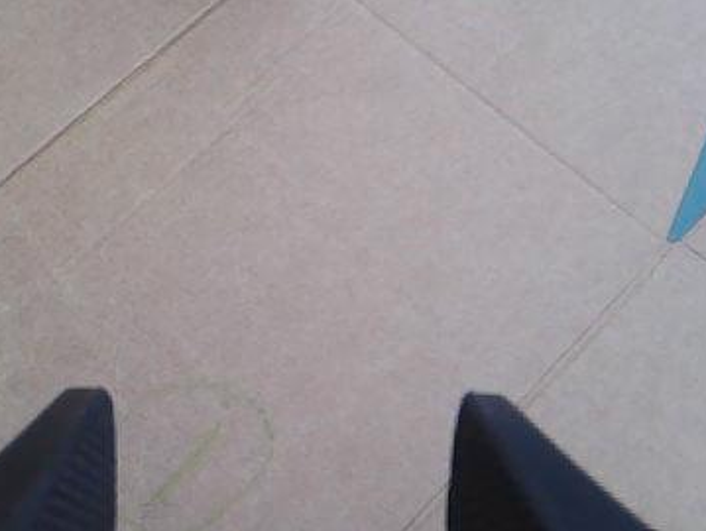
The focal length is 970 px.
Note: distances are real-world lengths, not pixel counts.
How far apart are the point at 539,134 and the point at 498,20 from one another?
0.169 feet

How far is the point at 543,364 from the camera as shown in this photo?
32.0cm

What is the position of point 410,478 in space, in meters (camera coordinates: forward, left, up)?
(0.304, -0.017, -0.065)

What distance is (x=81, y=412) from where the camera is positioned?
107 millimetres

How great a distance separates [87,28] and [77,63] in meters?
0.02

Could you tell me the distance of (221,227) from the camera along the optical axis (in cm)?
33.4

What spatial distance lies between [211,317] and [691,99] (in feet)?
0.62

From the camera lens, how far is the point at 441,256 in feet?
1.09

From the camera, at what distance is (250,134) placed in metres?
0.35

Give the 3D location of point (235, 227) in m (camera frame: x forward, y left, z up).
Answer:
(0.335, 0.041, 0.013)

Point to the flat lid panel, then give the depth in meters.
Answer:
[233,231], 0.334 meters

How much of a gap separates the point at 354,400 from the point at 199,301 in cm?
6.1

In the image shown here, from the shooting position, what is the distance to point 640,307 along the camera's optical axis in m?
0.33

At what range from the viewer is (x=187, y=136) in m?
0.35

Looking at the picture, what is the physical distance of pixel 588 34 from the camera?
0.37 m
